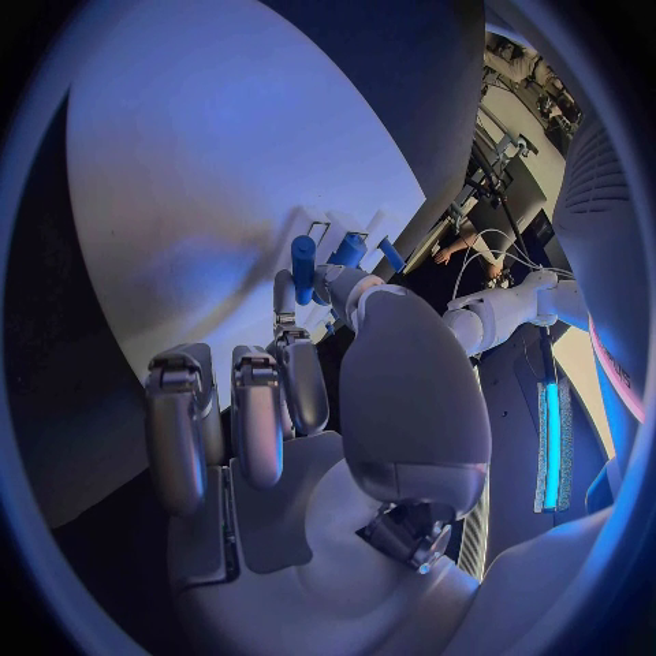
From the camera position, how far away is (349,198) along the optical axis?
0.442 ft

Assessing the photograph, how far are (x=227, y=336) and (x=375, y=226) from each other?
183 mm

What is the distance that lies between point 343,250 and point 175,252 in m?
0.114

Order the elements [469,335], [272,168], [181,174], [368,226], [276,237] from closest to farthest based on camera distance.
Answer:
[181,174], [272,168], [276,237], [368,226], [469,335]

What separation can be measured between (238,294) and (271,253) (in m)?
0.034

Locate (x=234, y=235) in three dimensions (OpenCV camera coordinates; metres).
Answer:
(-0.048, -0.040, 0.089)

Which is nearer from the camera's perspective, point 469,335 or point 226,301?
point 226,301

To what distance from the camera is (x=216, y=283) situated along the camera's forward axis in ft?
0.337

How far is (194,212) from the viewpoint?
0.207ft

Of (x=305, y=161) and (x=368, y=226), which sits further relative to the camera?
(x=368, y=226)

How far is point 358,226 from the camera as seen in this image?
15.0 cm

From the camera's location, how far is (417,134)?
125mm

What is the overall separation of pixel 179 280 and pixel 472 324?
17.86 inches

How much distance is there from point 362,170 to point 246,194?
0.299 feet

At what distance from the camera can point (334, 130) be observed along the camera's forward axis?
7.9cm

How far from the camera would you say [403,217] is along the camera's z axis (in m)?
0.258

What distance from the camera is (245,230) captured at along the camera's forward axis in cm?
9.2

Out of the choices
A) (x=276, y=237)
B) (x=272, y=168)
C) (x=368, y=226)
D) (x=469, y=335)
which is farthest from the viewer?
(x=469, y=335)

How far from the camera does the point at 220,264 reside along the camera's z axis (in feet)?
0.312

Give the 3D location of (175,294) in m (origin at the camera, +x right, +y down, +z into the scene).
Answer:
(-0.083, -0.015, 0.083)

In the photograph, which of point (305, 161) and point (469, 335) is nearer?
point (305, 161)

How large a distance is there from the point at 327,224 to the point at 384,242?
5.94 inches

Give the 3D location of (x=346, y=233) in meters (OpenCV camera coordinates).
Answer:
(0.018, -0.057, 0.131)
